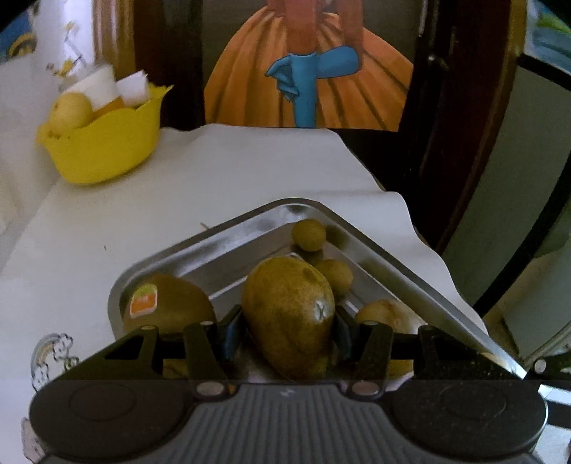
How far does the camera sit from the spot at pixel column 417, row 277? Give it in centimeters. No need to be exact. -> 18
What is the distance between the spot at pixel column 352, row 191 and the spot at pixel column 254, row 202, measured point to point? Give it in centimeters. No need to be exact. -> 11
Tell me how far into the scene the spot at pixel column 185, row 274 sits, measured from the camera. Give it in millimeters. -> 197
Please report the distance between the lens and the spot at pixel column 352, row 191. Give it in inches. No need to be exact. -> 12
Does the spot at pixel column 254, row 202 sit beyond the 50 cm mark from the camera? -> nope
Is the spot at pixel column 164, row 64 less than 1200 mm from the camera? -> yep
